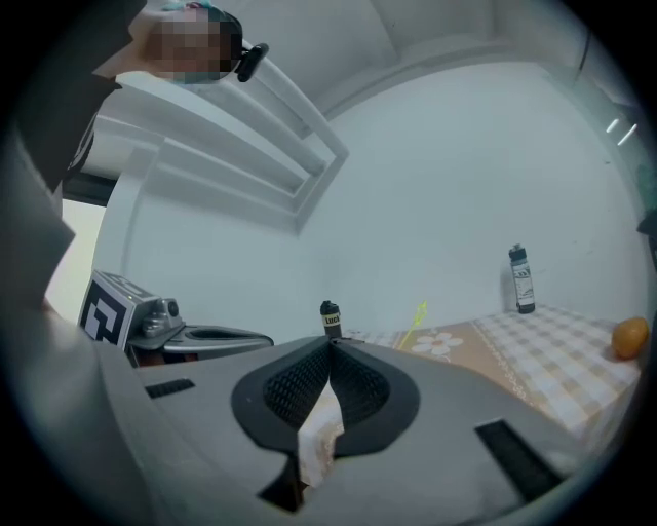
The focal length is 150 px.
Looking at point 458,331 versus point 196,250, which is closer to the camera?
point 458,331

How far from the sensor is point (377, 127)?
84.4cm

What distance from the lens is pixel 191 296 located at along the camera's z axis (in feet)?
1.656

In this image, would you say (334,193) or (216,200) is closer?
(216,200)

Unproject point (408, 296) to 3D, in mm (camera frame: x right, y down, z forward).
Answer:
(376, 166, 685)

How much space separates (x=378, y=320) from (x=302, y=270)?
594 mm

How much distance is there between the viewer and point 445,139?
0.609 metres

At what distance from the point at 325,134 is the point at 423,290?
1.012 meters

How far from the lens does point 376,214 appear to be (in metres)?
0.813

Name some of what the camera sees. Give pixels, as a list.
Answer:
- thin yellow-green stick (417, 321)

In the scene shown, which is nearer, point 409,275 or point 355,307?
point 409,275

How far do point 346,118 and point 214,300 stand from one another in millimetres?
1537

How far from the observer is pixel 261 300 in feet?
2.543

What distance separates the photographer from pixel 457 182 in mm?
584

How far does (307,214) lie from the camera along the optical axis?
1.095 m

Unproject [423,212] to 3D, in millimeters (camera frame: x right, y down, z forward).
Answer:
(463, -243, 675)

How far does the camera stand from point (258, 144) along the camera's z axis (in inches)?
31.80

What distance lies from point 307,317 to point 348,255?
509 millimetres
